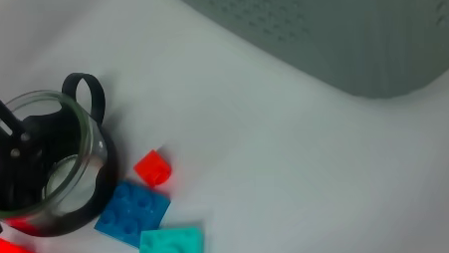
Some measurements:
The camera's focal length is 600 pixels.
Question: Hey, in this wrist-cam shot, is the blue block near (135, 209) down or up from the teal block near (171, 252)?
Answer: up

Question: width of the blue block near (135, 209) less than 7.4 cm?
Answer: yep

Question: To sit in the horizontal centre of the image, should the blue block near (135, 209) move right or left?
Answer: right

